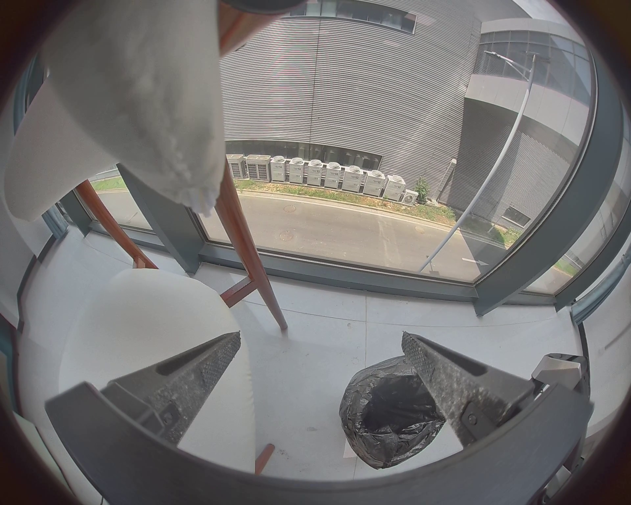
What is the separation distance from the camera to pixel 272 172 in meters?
0.464

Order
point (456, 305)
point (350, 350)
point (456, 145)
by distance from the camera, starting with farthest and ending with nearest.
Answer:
point (456, 305) → point (350, 350) → point (456, 145)

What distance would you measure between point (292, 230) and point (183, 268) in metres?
0.533

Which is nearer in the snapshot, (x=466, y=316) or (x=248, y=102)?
(x=248, y=102)

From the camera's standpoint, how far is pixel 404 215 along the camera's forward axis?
506 millimetres

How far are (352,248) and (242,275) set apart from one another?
481 millimetres

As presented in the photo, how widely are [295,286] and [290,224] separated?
263 mm

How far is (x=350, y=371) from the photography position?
51.5cm

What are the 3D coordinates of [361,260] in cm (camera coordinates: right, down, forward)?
(19.8, 3.3, 71.3)

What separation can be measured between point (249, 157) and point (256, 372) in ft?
2.236

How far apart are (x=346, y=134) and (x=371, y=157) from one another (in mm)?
85

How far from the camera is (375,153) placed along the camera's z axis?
1.250 feet

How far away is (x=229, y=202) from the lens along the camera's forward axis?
0.159 meters

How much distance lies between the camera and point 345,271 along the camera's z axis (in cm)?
71.4

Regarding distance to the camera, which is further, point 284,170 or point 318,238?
point 318,238

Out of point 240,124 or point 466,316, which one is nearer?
point 240,124

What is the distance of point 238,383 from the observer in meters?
0.157

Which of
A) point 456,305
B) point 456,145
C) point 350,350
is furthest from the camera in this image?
point 456,305

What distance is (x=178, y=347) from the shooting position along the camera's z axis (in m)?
0.160

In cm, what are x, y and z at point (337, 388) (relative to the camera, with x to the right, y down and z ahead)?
(7.4, 45.5, 47.7)

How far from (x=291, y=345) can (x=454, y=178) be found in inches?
29.36

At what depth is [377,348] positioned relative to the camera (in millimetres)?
568

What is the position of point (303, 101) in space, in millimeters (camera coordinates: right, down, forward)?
(-27, -345, 309)
